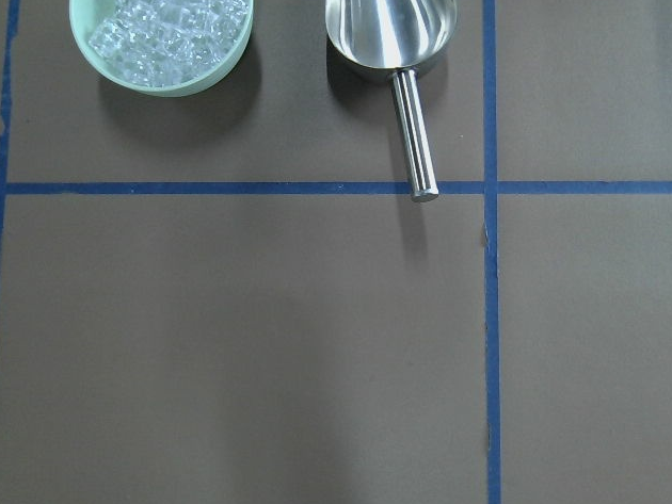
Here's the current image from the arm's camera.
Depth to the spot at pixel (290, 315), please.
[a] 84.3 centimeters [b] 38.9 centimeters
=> b
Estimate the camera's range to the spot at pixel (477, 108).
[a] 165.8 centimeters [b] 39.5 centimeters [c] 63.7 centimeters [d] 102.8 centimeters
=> b
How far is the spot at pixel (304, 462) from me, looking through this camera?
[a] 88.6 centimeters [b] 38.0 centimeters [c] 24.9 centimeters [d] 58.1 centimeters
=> b
